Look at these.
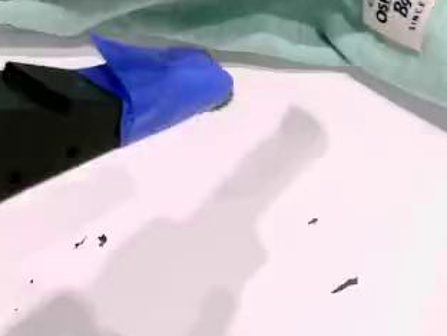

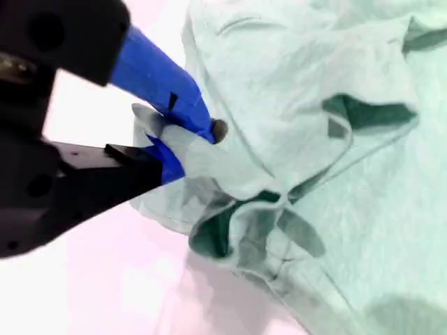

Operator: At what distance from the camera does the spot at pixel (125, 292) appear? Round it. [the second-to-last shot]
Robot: 16 cm
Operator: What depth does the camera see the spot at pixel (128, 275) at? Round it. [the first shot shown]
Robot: 16 cm
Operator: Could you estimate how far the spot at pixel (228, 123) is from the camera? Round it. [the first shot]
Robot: 16 cm
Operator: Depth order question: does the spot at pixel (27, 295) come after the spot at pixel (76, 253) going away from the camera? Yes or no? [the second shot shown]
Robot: yes
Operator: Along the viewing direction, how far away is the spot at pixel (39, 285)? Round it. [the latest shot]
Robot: 22 cm
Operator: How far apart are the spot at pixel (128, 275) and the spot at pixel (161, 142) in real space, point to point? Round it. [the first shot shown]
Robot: 4 cm
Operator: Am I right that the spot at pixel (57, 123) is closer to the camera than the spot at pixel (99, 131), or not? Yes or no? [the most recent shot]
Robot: no
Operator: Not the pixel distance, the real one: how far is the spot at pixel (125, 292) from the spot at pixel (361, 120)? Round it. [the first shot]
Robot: 7 cm
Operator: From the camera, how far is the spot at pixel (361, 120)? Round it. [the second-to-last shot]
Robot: 15 cm
